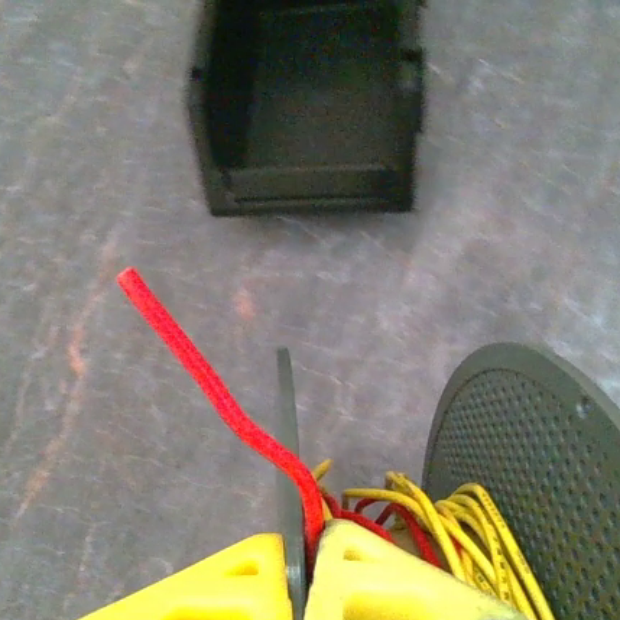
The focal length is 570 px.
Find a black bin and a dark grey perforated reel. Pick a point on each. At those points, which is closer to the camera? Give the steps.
Black bin: at (305, 87), depth: about 37.6 cm
Dark grey perforated reel: at (610, 538), depth: about 11.7 cm
Compare the depths: 11.7 < 37.6
Closer: dark grey perforated reel
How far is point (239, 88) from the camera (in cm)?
35.4
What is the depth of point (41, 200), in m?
0.398
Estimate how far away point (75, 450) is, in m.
0.345
